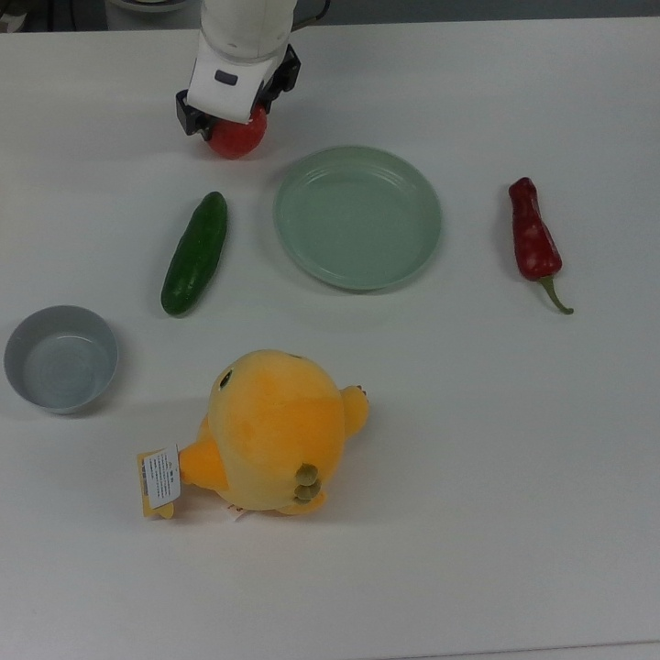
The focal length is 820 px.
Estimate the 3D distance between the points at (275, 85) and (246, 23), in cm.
24.2
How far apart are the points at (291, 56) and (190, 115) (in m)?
0.130
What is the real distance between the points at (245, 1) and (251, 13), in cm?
1.5
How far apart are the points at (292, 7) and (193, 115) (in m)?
0.205
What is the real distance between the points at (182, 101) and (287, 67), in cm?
12.4
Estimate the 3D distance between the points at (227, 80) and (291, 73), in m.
0.160
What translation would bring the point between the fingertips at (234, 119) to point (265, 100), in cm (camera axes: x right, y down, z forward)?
3.7, -1.7, -2.2
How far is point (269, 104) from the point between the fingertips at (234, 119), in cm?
4.9
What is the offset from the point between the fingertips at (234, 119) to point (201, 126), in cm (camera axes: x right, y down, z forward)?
-3.9, 2.1, -5.2
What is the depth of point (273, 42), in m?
0.758
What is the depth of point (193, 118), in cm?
90.6
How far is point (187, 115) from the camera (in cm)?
89.4
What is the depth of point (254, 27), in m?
0.716
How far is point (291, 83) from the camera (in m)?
0.942
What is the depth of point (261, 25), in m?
0.713
